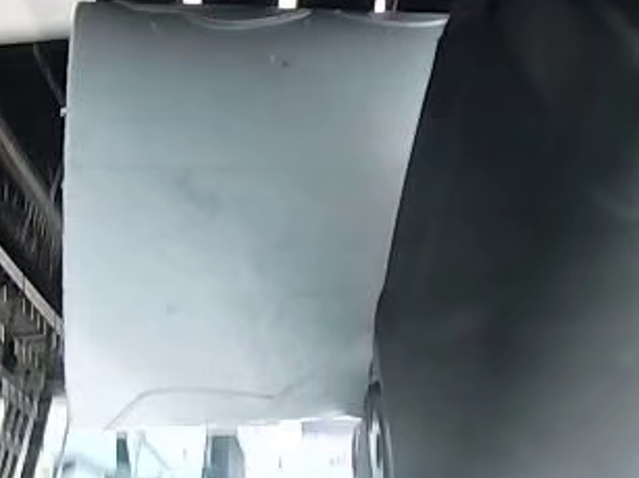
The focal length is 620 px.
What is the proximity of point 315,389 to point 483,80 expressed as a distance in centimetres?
5.1

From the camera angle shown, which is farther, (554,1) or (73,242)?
(73,242)

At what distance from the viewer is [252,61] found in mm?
80

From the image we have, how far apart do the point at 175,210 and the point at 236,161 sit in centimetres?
1.0

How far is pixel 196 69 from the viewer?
7.9 centimetres

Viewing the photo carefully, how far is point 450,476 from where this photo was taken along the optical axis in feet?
0.233

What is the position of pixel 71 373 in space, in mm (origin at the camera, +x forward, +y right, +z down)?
(85, -34, 18)

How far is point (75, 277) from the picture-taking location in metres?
0.080

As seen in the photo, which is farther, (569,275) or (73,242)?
(73,242)

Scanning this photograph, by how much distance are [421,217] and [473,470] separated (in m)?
0.026

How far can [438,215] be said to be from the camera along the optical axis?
0.208 feet

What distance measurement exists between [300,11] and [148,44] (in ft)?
0.071

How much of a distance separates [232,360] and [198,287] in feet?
0.038

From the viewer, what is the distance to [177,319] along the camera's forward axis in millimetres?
84

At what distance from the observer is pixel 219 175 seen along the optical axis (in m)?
0.080

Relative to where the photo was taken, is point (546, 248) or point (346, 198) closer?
point (546, 248)

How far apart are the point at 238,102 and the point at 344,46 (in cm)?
1.6

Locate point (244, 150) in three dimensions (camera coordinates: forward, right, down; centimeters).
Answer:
(8.0, -1.0, -1.2)

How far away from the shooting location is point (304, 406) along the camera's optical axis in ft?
0.293

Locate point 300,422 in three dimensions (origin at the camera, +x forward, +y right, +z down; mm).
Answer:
(97, -3, 27)

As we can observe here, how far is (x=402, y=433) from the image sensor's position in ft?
0.250
